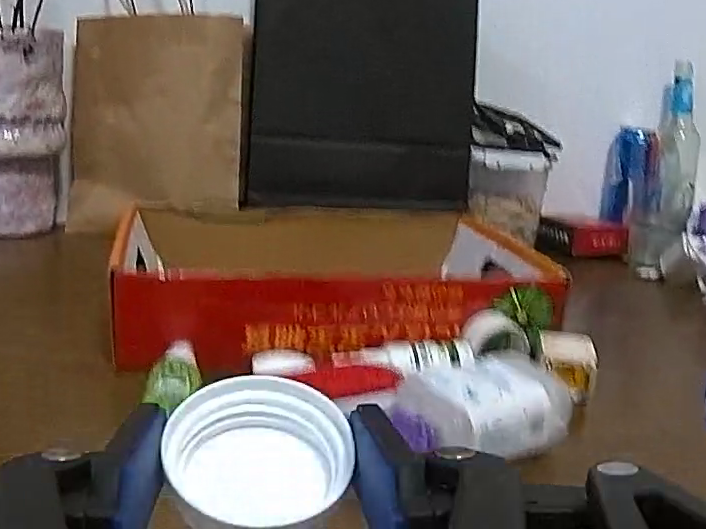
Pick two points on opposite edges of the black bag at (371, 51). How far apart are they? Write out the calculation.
Real span ≈ 25.4 cm
Endpoints: (253, 44), (475, 58)
Span in the image = √((475 - 253)² + (58 - 44)²) = 222 px
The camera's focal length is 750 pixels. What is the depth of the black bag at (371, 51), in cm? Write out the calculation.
Depth = focal length × real span / span in the image = 750 × 25.4 / 222 = 85.8 cm
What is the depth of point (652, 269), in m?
0.82
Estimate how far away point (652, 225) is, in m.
0.84
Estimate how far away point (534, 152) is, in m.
0.85
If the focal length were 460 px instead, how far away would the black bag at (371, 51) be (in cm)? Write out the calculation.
Depth = focal length × real span / span in the image = 460 × 25.4 / 222 = 52.6 cm
